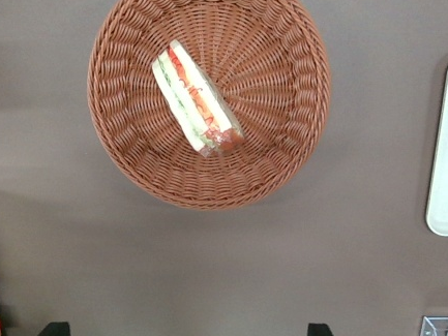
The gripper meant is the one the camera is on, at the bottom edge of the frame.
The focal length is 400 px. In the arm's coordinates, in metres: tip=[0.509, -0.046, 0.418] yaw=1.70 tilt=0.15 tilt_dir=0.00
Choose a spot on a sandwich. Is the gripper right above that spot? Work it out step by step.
Sandwich: pixel (198, 98)
Where the gripper would land: (217, 144)
Error right in the picture ≈ -0.017 m
Error up in the picture ≈ 0.070 m
Picture right, in the arm's axes = (cos(yaw), sin(yaw)) = (cos(1.70), sin(1.70)) = (-0.129, 0.992)
Picture up, in the arm's axes = (-sin(yaw), cos(yaw)) = (-0.992, -0.129)
Move = error right * picture right + error up * picture up = -0.017 * (-0.129, 0.992) + 0.070 * (-0.992, -0.129) = (-0.067, -0.026) m
New position = tip + move = (0.509, -0.046) + (-0.067, -0.026) = (0.442, -0.072) m
Distance to move = sqrt((-0.067)^2 + (-0.026)^2) = 0.072 m
Lined up (within 0.02 m)? 0.072 >= 0.02, so no
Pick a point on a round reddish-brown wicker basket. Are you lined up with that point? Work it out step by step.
Round reddish-brown wicker basket: pixel (271, 145)
Where the gripper would land: (217, 144)
Error right in the picture ≈ 0.075 m
Error up in the picture ≈ 0.001 m
Picture right, in the arm's axes = (cos(yaw), sin(yaw)) = (cos(1.70), sin(1.70)) = (-0.129, 0.992)
Picture up, in the arm's axes = (-sin(yaw), cos(yaw)) = (-0.992, -0.129)
Move = error right * picture right + error up * picture up = 0.075 * (-0.129, 0.992) + 0.001 * (-0.992, -0.129) = (-0.011, 0.074) m
New position = tip + move = (0.509, -0.046) + (-0.011, 0.074) = (0.498, 0.028) m
Distance to move = sqrt((-0.011)^2 + 0.074^2) = 0.075 m
Lined up (within 0.02 m)? 0.075 >= 0.02, so no
